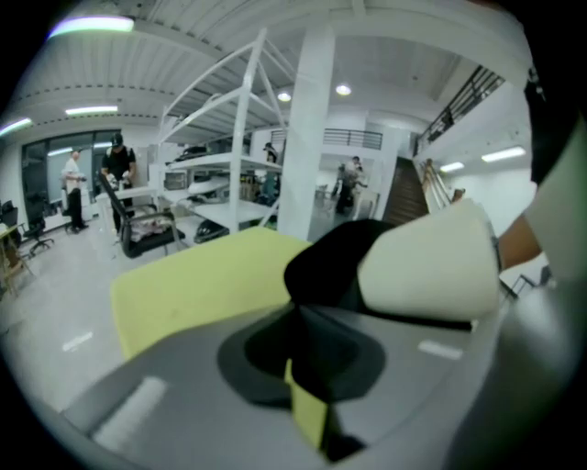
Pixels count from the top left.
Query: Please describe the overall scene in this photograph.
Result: The photograph is a wide-angle view of a bright, white indoor workspace, with a flat yellow-green item on a grey surface in the foreground and parts of a gripper nearby. Behind it are a white metal rack with shelves, a black office chair and several people standing in the room. A staircase and railings along an upper level are visible towards the right.
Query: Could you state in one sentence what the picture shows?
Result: The picture shows a close view of a gripper and a yellow-green item on a grey surface, with a large white workspace containing people, shelving and a staircase in the background.
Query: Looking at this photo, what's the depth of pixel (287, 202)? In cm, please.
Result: 112.6 centimeters.
